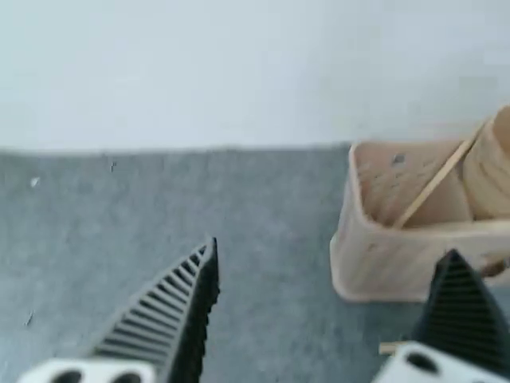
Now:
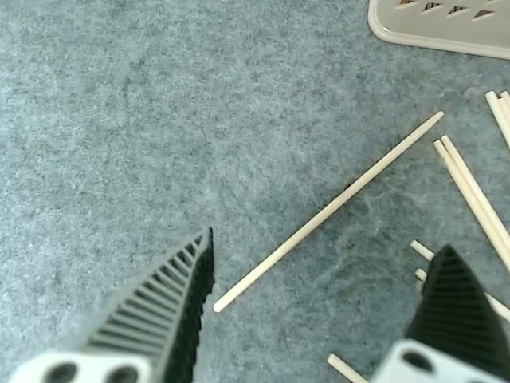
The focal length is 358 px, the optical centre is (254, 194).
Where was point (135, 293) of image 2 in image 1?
on the gripper
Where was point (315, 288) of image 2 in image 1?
out of view
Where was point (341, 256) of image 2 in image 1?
out of view
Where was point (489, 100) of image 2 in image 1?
hidden
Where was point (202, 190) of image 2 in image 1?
out of view
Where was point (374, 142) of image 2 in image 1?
out of view
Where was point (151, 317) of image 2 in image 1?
on the gripper
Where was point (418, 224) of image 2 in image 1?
out of view
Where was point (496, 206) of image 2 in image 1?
out of view
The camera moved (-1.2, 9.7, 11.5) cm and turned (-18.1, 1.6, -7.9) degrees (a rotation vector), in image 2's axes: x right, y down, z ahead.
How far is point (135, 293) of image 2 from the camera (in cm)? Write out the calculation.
Match in image 1: it moves with the camera, so can't triangulate
Depth by eye ≈ 9.5 cm
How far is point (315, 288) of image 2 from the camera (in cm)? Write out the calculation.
Match in image 1: out of view, so can't triangulate
Depth by eye ≈ 20.7 cm
